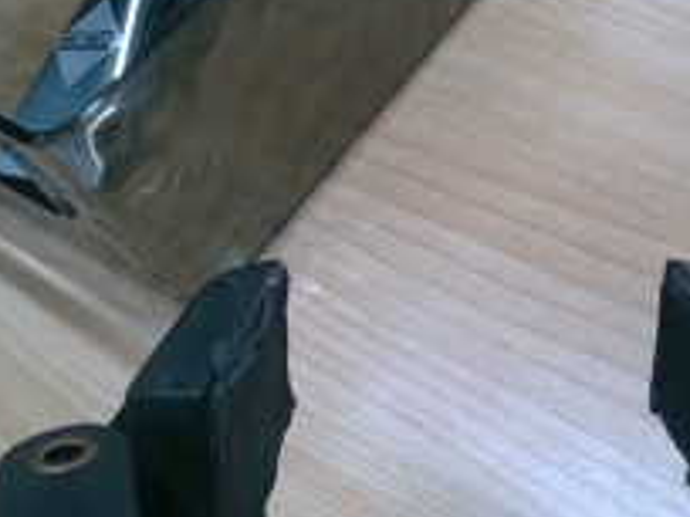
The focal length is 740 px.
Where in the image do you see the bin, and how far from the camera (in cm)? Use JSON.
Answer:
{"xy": [370, 55], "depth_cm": 23.7}

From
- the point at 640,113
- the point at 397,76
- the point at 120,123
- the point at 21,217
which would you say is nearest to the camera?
the point at 120,123

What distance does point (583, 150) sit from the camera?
0.703 ft

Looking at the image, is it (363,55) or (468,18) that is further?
(468,18)

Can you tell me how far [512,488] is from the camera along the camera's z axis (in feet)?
0.541

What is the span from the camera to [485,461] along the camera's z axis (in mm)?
170

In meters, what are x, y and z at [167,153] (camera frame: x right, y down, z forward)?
(-0.044, -0.026, 0.190)

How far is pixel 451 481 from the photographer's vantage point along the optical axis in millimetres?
170

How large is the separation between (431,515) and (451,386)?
0.107ft

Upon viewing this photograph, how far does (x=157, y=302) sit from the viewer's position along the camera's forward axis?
0.763 ft

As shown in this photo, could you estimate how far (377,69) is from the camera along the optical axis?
24.1cm

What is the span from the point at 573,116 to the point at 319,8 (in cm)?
8.3

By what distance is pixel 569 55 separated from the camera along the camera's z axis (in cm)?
23.9

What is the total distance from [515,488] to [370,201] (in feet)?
0.328

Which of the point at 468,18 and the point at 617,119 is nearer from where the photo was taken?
the point at 617,119

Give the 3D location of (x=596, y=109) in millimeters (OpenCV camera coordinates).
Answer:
(78, -46, 222)

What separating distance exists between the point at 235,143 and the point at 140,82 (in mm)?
36

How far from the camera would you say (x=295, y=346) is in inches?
8.13
